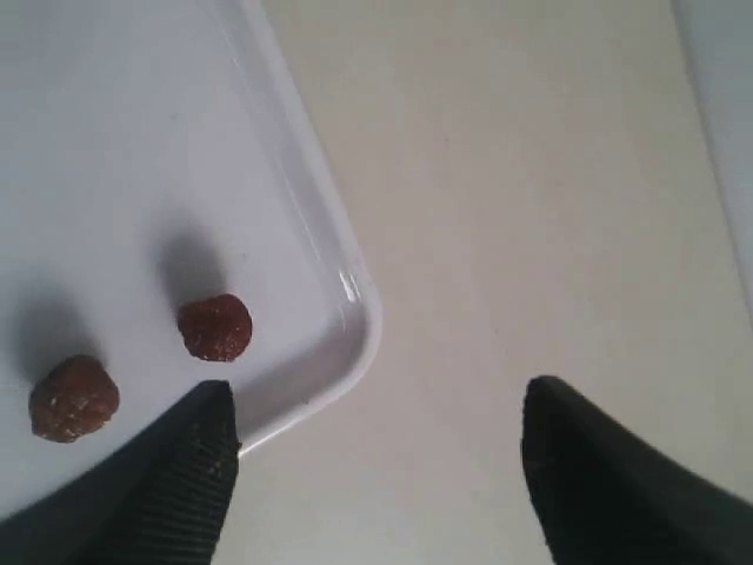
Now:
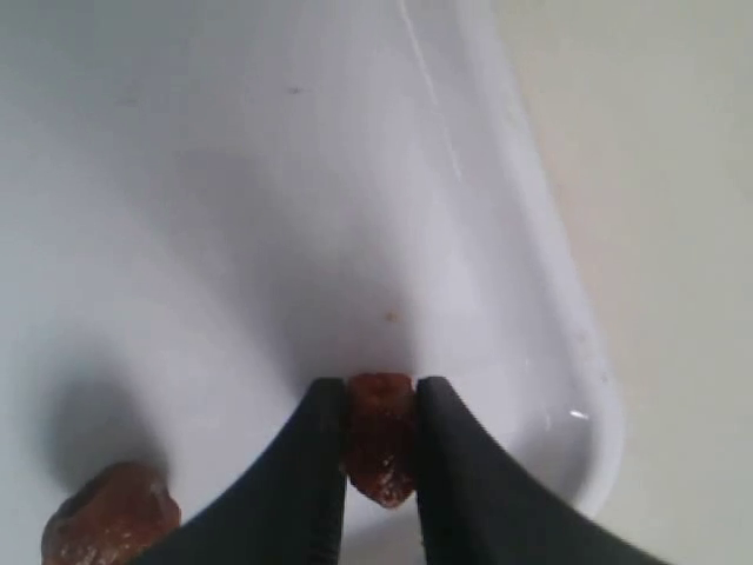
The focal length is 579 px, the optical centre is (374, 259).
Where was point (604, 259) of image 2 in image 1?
[367, 216]
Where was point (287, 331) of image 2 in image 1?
[181, 265]
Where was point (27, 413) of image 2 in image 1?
[2, 328]
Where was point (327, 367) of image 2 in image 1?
[208, 287]
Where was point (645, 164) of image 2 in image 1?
[385, 161]
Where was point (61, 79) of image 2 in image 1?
[26, 107]
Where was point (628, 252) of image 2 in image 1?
[380, 211]
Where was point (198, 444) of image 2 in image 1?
[124, 342]
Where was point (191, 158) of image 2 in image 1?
[114, 157]
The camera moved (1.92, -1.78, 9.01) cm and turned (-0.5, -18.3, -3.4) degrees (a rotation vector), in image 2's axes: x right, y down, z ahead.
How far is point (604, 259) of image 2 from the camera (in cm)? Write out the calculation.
Match in image 1: (367, 216)
Lens distortion: small
With the camera's turn undone = (367, 216) rotated by (0.5, 18.3, 3.4) degrees = (561, 214)
Shift in y = 214 - 259 = -45 px
Pixels from centre = 214 - 259 = -45 px
Depth = (focal length * move down - pixels from centre * move ahead) / shift = (579 * (-1.78) - (-45) * 9.01) / (-45) = (-1030.62 - (-405.45)) / (-45) = -625.17 / (-45) = 13.9 cm
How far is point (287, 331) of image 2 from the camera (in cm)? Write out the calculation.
Match in image 1: (181, 265)
Lens distortion: small
With the camera's turn undone = (181, 265) rotated by (0.5, 18.3, 3.4) degrees = (373, 254)
Shift in x = 373 - 287 = 86 px
Pixels from centre = 373 - 374 = -1 px
Depth = (focal length * move right - pixels from centre * move ahead) / shift = (579 * 1.92 - (-1) * 9.01) / 86 = (1111.68 - (-9.01)) / 86 = 1120.69 / 86 = 13.0 cm
